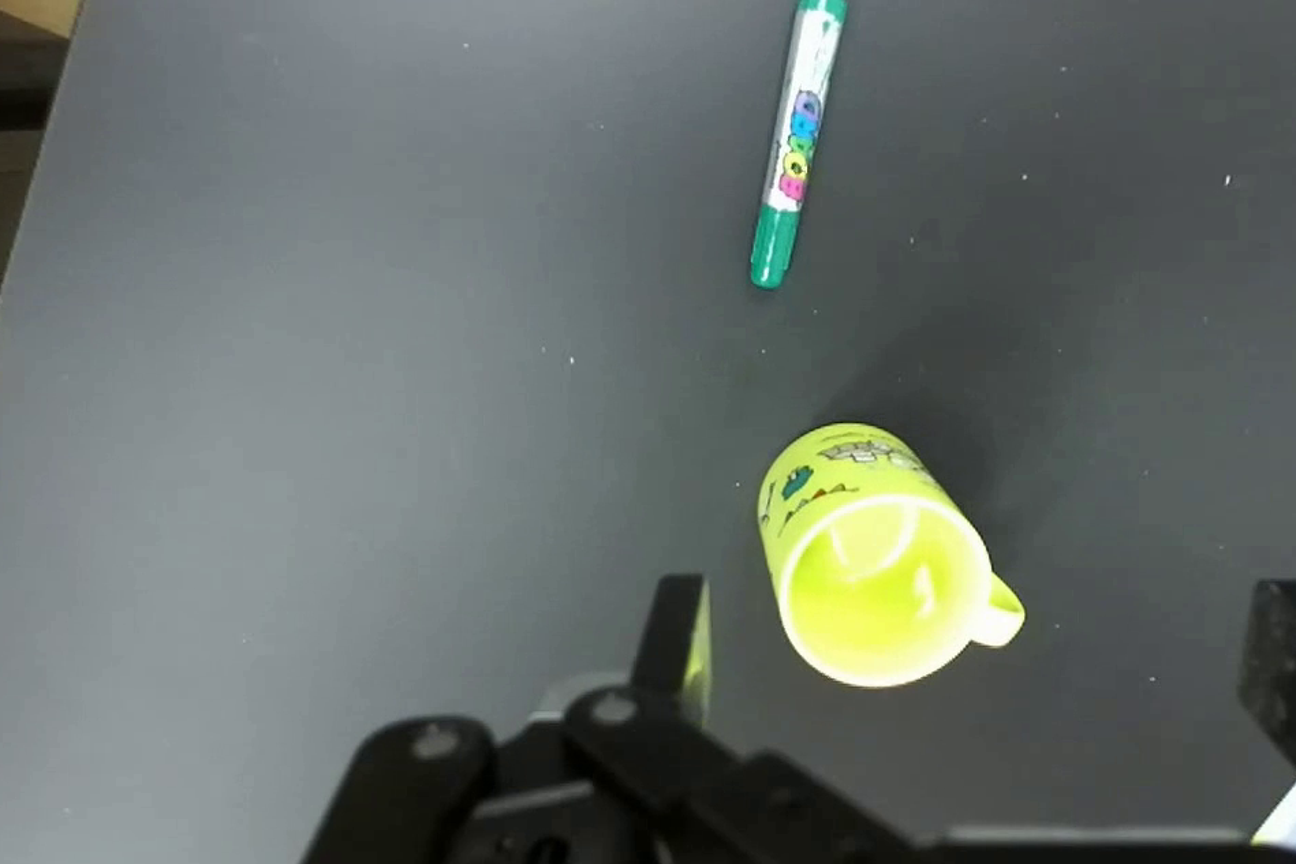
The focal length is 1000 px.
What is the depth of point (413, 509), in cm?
45.9
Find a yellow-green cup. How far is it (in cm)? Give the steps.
Location: (889, 591)
Endpoints: (796, 441), (934, 670)
Apparent size = √((934 − 796)² + (670 − 441)²) = 267 px
Physical size ≈ 11.9 cm
Distance from the camera = focal length × physical size ÷ apparent size = 1000 × 11.9 ÷ 267 = 44.6 cm
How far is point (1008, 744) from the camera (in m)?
0.56
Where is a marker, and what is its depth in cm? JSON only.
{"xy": [773, 234], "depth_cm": 42.0}
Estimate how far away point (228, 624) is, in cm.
46.7
